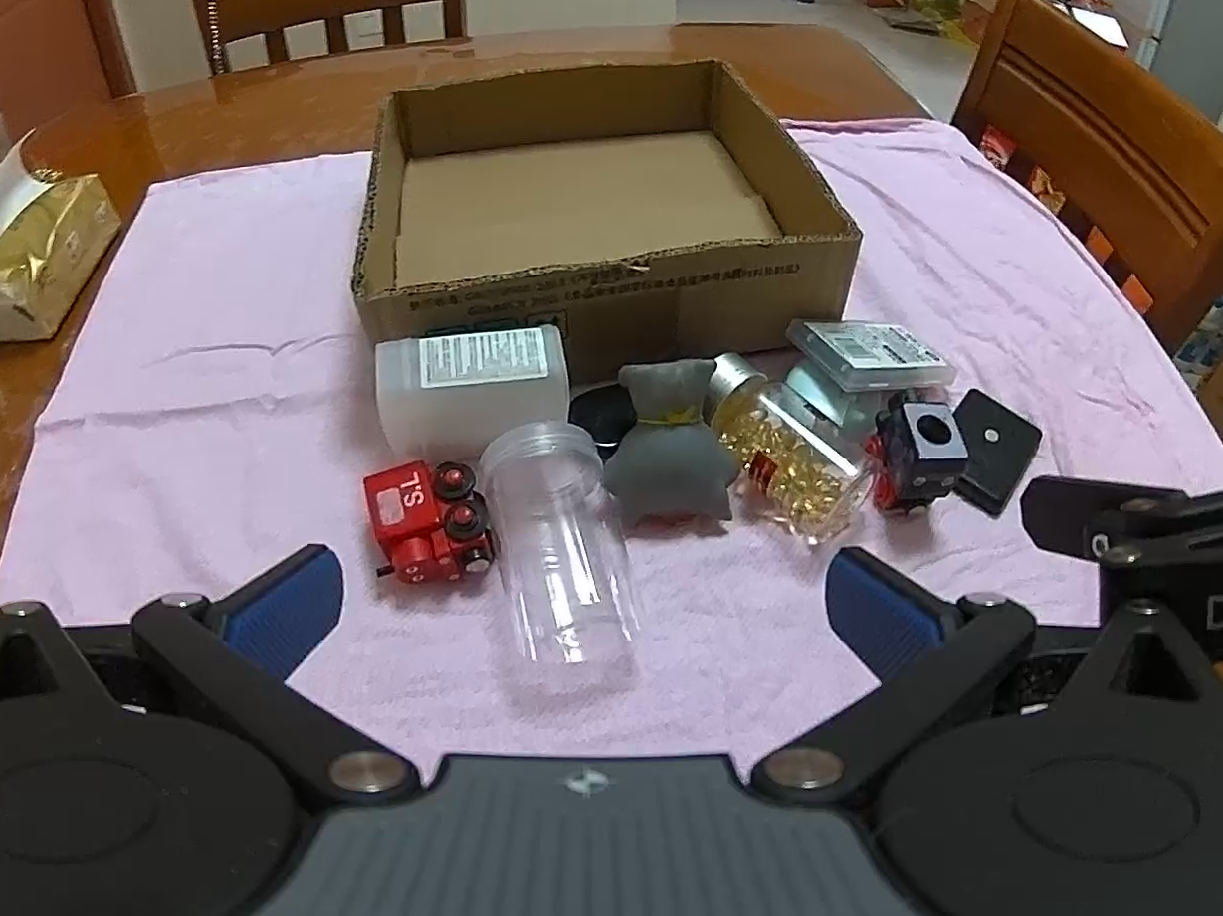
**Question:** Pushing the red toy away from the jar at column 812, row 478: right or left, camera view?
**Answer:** left

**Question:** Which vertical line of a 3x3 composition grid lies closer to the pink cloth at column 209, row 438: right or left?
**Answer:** left

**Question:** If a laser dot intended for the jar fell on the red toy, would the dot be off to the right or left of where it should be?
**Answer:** left

